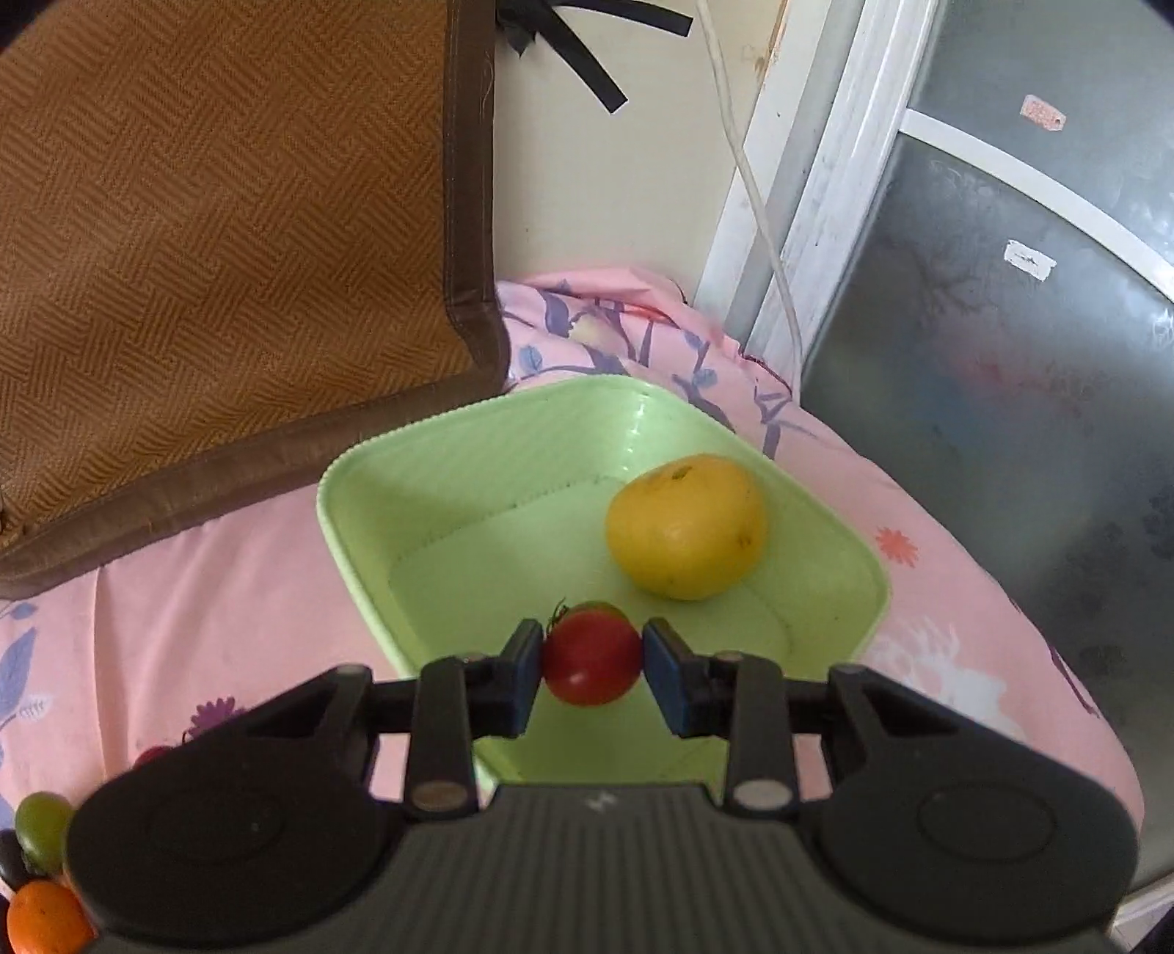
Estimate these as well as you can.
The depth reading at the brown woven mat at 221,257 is 209 mm.
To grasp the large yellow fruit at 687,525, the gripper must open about 64 mm.
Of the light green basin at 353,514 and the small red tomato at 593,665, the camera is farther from the light green basin.
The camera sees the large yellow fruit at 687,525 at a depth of 191 mm.
